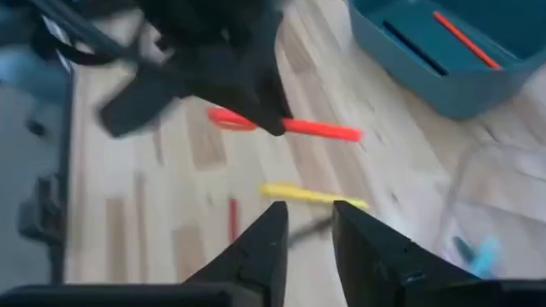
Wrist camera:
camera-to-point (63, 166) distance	501mm.
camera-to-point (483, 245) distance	362mm.
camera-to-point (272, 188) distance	433mm.
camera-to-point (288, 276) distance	378mm.
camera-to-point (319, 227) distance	402mm.
